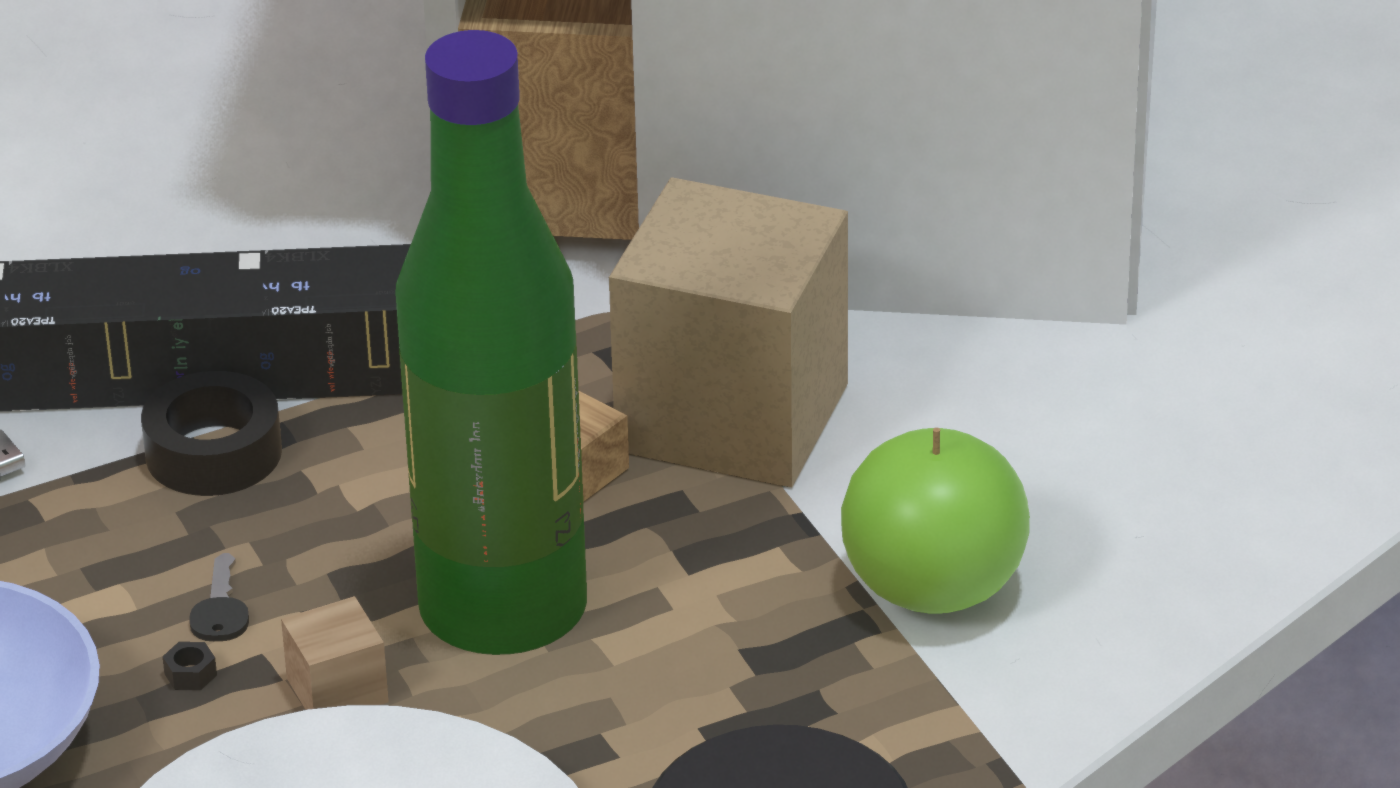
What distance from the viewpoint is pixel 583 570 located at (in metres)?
1.631

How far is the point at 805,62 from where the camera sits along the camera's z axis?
171.2 cm

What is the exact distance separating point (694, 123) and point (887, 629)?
22.2cm

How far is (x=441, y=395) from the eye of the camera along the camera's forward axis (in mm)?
1558

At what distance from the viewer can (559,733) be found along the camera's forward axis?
5.219ft

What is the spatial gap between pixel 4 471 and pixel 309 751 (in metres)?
0.204

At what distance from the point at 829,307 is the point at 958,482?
0.389 feet

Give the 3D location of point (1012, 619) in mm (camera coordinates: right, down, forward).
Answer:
(110, 79, 1634)

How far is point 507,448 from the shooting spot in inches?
61.74

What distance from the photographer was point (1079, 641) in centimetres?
162.4

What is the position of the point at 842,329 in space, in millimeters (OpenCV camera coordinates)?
(53, -24, 1718)

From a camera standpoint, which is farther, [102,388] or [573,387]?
[102,388]

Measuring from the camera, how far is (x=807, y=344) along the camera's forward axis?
1.674 meters

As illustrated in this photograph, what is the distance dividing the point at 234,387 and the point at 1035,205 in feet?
1.005

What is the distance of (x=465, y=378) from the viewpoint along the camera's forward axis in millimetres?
1550

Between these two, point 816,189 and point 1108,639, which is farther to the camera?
point 816,189
